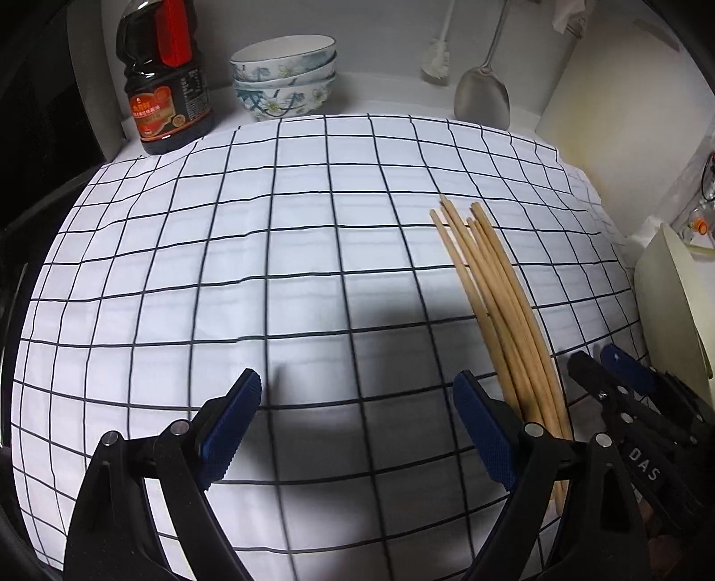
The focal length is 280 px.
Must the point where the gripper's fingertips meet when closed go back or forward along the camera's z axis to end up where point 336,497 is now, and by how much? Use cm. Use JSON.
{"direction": "back", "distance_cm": 2.3}

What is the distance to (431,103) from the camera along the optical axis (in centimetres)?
33.4

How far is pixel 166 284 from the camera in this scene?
0.153m

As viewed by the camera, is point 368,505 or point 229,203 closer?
point 368,505

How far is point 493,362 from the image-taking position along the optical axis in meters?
0.150

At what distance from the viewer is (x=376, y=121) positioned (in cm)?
24.4

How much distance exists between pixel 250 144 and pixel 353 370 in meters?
0.225

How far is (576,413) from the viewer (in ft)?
0.446

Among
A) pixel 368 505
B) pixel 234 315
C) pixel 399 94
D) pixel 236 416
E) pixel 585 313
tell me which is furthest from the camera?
pixel 399 94

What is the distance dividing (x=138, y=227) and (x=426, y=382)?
250mm

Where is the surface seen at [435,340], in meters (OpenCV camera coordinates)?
(0.046, 0.024, 0.155)

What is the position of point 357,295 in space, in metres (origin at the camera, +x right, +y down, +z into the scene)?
(0.000, -0.002, 0.164)

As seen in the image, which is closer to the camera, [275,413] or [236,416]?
[236,416]

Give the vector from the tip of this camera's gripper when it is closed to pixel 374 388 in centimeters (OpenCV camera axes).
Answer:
(0.9, 1.2, 0.8)

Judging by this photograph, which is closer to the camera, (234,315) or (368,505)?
(368,505)

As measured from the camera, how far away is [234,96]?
269mm

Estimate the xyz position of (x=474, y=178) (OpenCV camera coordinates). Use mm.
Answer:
(120, -123, 242)

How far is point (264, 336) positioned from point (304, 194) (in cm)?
11.7

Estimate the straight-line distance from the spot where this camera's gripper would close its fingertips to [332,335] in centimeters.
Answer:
2.8

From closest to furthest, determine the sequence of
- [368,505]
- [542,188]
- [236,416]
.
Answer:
[236,416] < [368,505] < [542,188]

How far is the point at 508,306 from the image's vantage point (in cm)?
16.8

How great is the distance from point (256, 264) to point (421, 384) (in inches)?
4.87

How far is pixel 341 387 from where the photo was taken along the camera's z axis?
13.7 centimetres

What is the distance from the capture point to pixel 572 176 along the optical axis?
0.917ft

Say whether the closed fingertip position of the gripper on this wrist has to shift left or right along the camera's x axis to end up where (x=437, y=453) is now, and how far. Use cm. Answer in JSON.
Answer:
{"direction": "right", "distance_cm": 4.2}

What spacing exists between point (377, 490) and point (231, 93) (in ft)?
1.444

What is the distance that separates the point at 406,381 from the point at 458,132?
280 mm
